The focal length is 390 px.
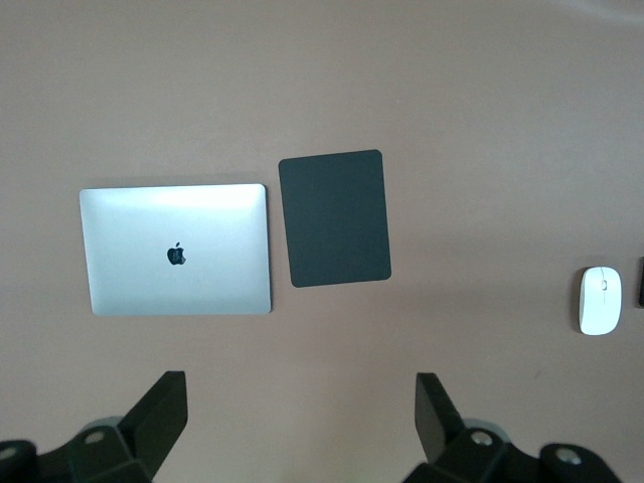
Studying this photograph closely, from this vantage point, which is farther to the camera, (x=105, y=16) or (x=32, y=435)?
(x=32, y=435)

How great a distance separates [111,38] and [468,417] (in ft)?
2.788

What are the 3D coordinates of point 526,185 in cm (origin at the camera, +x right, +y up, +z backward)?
(31.9, 9.5, -61.3)

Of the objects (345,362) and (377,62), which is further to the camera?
(345,362)

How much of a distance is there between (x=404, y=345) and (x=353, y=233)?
207 millimetres

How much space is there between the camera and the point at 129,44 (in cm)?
60.1

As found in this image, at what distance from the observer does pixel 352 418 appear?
67.4 cm

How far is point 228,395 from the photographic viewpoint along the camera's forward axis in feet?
2.212

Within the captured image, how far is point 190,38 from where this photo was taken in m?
0.597

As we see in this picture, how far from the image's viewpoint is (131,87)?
609 mm

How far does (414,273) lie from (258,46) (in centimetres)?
43.2

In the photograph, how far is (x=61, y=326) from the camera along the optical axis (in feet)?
2.184

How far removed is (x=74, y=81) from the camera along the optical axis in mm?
610

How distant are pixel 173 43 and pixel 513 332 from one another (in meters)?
0.716

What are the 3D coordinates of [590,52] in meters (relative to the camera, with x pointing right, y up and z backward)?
(0.401, 0.292, -0.585)

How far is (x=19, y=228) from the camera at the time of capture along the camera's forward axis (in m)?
0.645

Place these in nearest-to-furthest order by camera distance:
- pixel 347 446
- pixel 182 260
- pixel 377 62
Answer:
pixel 377 62 → pixel 182 260 → pixel 347 446
